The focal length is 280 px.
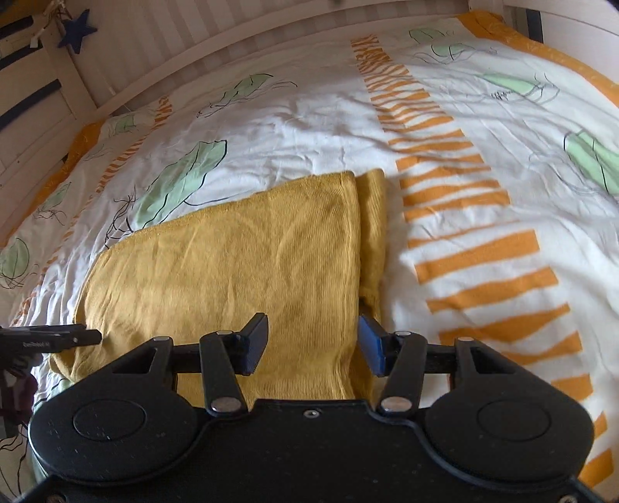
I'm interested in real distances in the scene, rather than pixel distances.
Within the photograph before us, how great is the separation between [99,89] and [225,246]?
1.503 meters

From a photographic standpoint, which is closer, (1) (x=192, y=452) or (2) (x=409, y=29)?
(1) (x=192, y=452)

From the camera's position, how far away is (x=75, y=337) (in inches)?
8.41

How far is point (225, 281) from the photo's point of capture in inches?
9.70

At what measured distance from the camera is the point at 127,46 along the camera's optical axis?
2.835ft

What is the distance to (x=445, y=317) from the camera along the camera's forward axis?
167mm

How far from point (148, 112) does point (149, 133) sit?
0.765 ft

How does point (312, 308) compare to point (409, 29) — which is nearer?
point (312, 308)

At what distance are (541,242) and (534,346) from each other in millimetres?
78

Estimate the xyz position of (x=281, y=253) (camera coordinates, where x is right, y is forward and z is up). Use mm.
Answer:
(-27, 245, -1)

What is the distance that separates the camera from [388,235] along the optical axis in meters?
0.232

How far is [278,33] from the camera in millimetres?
893

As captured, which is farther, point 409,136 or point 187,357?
point 409,136

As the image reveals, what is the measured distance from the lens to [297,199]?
0.905 ft

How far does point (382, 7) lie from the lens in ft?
2.568

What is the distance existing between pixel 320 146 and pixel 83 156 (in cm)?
117.9

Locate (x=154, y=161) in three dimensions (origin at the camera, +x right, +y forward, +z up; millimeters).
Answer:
(-419, 656, 241)
